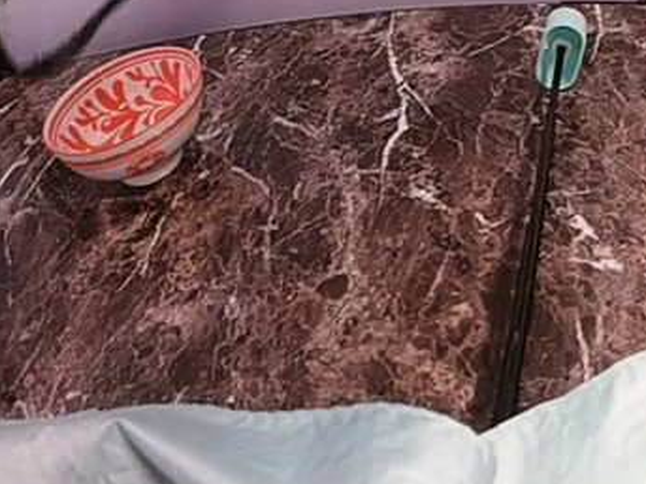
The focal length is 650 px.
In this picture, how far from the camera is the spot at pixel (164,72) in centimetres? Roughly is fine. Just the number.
45
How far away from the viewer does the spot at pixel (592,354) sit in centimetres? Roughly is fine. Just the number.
27
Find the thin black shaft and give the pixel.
(528,234)
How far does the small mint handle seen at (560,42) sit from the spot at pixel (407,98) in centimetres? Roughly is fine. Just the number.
11
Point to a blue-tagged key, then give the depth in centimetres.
no blue-tagged key in this image
